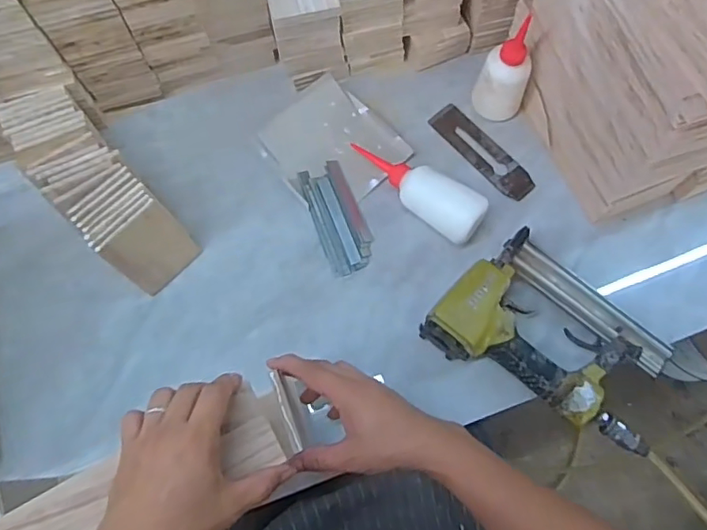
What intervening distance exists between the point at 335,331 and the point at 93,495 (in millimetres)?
278

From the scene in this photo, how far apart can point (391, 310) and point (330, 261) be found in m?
0.090

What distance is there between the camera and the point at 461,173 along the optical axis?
2.255ft

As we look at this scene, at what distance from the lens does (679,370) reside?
116.7 cm

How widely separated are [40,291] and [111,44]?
0.285 m

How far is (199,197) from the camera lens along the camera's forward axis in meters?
0.693

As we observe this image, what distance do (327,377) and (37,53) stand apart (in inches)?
17.47

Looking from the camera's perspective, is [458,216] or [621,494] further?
[621,494]

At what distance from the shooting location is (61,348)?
63.2 centimetres

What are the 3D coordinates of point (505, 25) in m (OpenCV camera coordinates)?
(0.194, -0.306, 0.689)

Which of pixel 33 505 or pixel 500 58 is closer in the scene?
pixel 33 505

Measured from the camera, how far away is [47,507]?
17.98 inches

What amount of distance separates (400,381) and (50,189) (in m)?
0.418

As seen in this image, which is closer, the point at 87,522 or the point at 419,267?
the point at 87,522

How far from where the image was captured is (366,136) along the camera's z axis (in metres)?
0.701

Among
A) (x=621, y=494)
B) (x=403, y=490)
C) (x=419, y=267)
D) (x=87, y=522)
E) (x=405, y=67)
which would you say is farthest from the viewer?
(x=621, y=494)

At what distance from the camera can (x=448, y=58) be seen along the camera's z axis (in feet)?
2.414

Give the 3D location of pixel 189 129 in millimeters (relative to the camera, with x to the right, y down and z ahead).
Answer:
(-208, -174, 724)

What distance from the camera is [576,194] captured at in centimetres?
67.0

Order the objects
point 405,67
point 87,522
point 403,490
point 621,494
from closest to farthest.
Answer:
point 87,522
point 403,490
point 405,67
point 621,494

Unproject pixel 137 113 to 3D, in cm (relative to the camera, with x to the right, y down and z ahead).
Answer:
(-27.4, -19.5, 72.9)

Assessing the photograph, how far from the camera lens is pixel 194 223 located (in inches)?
26.90

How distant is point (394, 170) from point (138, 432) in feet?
1.266
